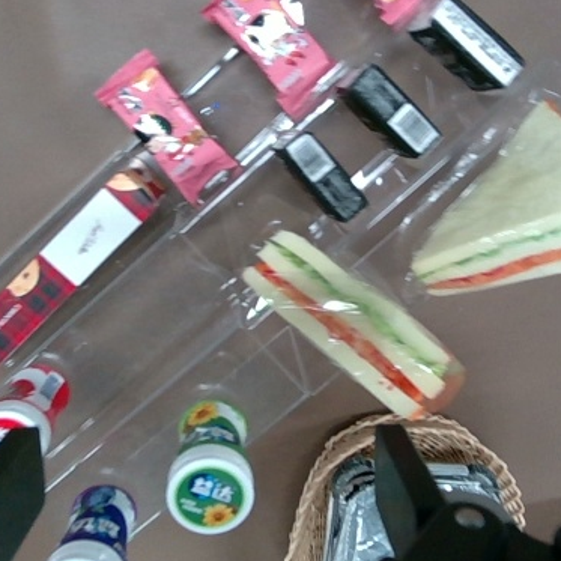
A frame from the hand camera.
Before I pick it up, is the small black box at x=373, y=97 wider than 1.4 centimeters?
Yes.
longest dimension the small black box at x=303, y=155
7.2 centimeters.
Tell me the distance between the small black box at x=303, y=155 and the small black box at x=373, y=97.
6.3 centimeters.
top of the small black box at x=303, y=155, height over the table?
14.6 centimeters.
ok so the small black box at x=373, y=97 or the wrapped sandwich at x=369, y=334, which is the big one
The wrapped sandwich.
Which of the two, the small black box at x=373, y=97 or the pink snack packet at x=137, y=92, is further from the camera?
The pink snack packet.
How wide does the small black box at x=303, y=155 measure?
2.8 centimeters.
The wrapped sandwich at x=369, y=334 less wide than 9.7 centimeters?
Yes.
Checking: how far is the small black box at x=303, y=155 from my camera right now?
40.7 centimeters.
